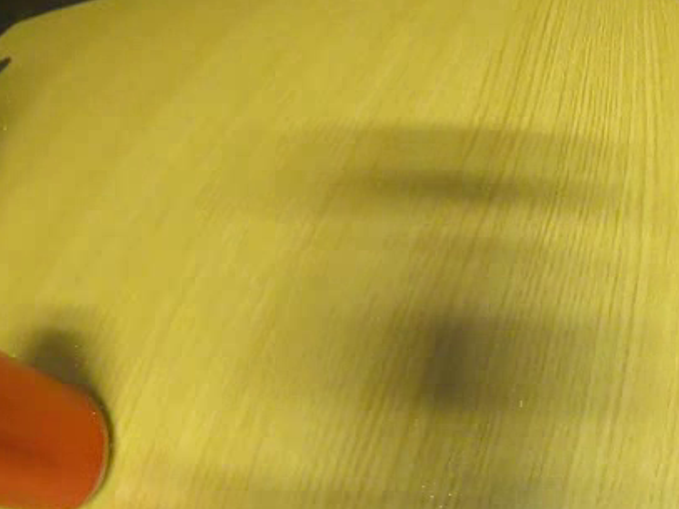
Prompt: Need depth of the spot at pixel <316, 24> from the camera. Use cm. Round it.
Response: 36 cm.

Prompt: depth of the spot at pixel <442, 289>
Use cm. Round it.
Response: 22 cm.

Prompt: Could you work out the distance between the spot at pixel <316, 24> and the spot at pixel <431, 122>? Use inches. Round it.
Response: 6 in.

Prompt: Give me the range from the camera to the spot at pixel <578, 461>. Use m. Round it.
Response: 0.17 m.

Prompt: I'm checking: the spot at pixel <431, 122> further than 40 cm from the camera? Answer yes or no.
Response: No.

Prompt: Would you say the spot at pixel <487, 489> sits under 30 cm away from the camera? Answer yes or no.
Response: Yes.

